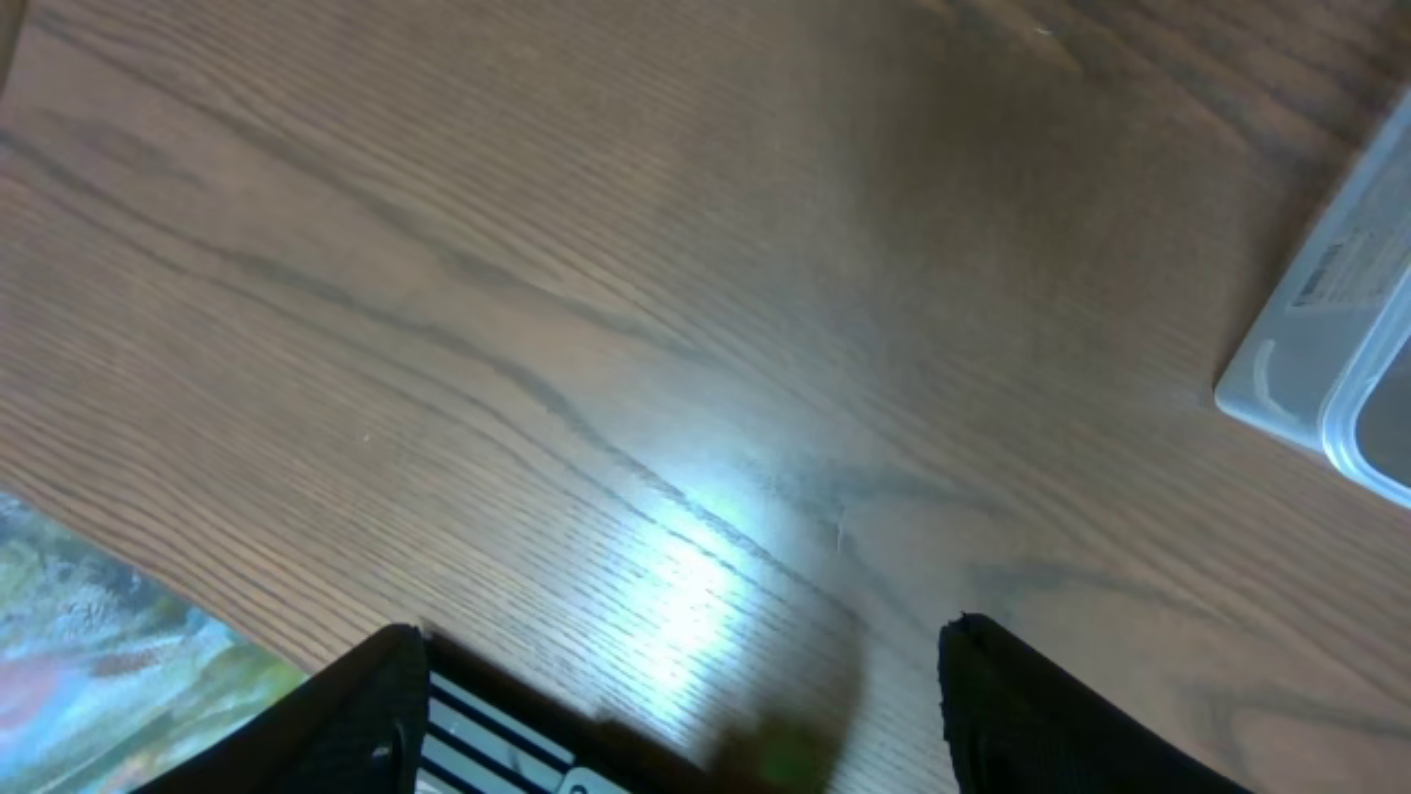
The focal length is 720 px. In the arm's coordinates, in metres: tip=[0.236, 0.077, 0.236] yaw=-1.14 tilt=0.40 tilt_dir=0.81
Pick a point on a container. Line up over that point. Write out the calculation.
Container: pixel (1315, 384)
Where the gripper would land: (787, 426)
Error right in the picture ≈ 0.175 m
Error up in the picture ≈ 0.029 m
Picture right, in the arm's axes = (cos(yaw), sin(yaw)) = (cos(-1.14), sin(-1.14)) = (0.418, -0.909)
Picture up, in the arm's axes = (-sin(yaw), cos(yaw)) = (0.909, 0.418)
Move = error right × picture right + error up × picture up = 0.175 × (0.418, -0.909) + 0.029 × (0.909, 0.418) = (0.100, -0.147) m
Target = tip + move = (0.236, 0.077) + (0.100, -0.147) = (0.336, -0.070) m
Length of the move = √(0.100² + (-0.147)²) = 0.178 m
Already lined up (within 0.02 m)? 0.178 ≥ 0.02, so no
